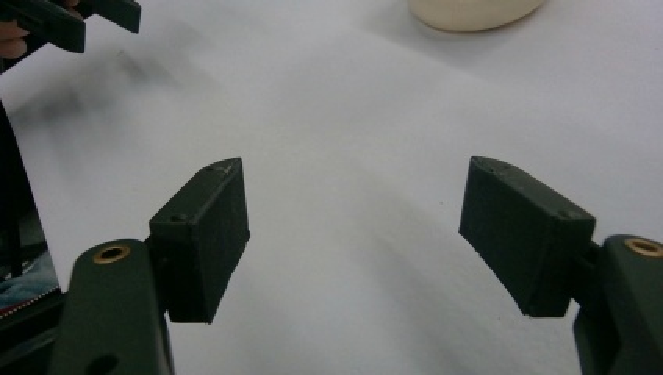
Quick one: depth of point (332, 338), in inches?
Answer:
5.8 in
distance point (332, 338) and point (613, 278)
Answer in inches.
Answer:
4.3 in
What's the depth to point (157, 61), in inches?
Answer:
13.5 in
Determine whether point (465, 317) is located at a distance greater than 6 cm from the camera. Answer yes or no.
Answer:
Yes
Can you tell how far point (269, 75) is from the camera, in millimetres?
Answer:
270 mm
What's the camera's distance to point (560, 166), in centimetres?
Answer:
16.1 cm
